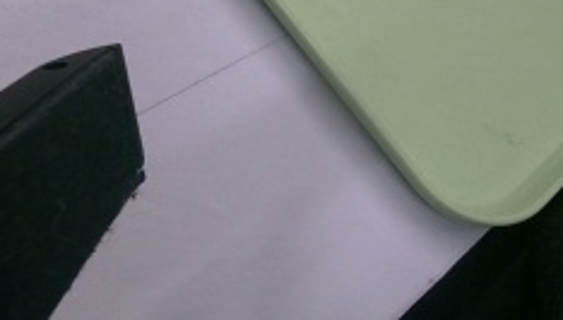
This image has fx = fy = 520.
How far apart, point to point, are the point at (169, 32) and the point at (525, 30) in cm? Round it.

16

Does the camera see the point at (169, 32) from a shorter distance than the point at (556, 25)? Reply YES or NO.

YES

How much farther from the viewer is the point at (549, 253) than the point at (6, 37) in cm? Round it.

5

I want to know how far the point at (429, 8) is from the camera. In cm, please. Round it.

22

